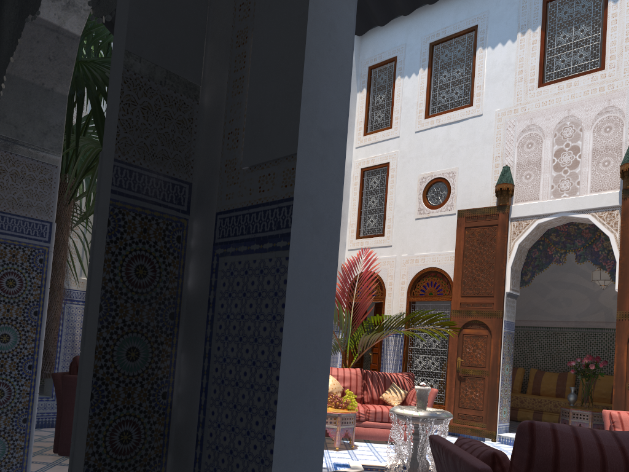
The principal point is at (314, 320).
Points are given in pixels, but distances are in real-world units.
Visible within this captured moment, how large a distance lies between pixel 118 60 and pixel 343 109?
0.63 m

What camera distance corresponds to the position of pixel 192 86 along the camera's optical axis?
5.28ft

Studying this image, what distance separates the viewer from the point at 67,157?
8.32ft

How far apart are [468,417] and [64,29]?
4999 millimetres

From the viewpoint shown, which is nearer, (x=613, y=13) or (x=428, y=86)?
(x=613, y=13)

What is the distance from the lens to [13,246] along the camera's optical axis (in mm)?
2248

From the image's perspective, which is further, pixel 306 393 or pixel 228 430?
pixel 228 430

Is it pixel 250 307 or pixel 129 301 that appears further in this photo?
pixel 129 301

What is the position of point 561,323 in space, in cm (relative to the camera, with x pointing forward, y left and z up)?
(753, -345, -4)

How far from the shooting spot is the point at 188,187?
161 centimetres

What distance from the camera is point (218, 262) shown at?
4.88 ft

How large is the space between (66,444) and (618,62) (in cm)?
583

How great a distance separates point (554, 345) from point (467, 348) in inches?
94.3

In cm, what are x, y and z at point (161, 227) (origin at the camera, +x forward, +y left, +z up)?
(154, 44, 27)

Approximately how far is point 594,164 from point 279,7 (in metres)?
4.80

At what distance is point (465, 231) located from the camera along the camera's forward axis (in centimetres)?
601

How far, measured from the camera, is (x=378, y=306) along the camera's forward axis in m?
7.01

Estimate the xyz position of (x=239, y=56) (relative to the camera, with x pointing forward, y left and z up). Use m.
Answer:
(1.51, 0.21, 0.74)

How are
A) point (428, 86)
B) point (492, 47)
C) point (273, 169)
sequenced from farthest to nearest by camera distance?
point (428, 86), point (492, 47), point (273, 169)

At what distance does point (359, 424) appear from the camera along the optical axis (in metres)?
5.12

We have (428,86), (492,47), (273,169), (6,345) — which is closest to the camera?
(273,169)

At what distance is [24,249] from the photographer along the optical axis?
2277mm

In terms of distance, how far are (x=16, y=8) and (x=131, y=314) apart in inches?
56.7
